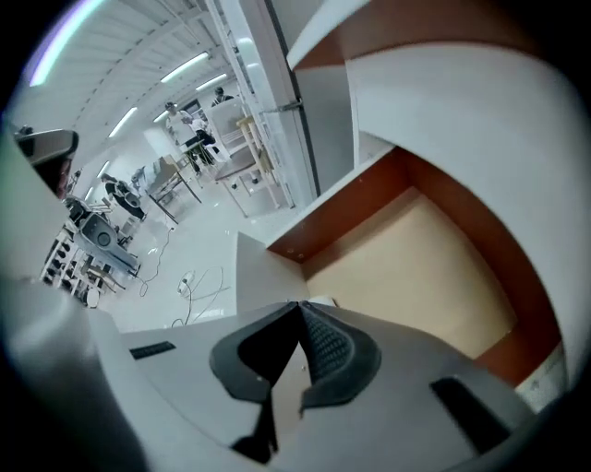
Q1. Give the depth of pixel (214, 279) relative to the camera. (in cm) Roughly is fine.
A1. Around 87 cm

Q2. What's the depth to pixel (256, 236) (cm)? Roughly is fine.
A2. Around 103 cm

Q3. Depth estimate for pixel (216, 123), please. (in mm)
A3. Around 969 mm

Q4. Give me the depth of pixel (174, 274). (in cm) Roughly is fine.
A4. Around 99 cm

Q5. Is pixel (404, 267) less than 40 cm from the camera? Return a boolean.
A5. True

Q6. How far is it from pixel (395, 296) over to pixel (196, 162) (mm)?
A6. Around 3474 mm

